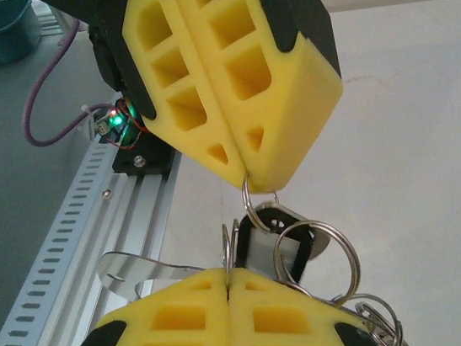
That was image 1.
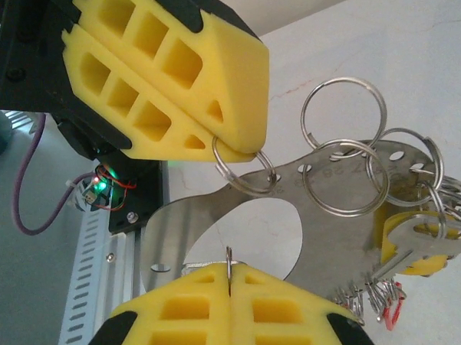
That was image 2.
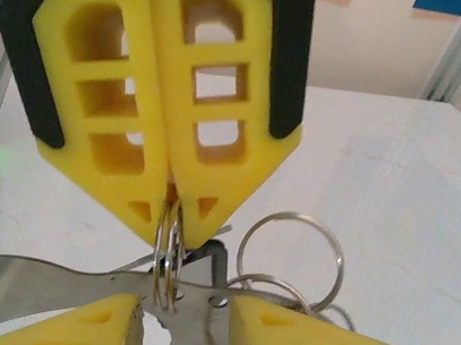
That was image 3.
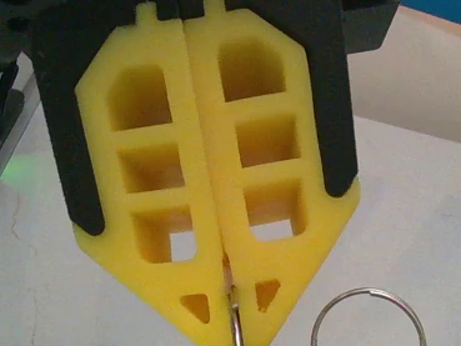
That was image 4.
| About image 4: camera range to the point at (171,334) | 285 mm |
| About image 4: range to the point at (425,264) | 416 mm |
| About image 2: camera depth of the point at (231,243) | 306 mm |
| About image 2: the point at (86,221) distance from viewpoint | 397 mm |
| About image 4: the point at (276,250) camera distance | 88 mm |
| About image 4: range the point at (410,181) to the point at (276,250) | 481 mm |
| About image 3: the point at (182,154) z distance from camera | 87 mm |
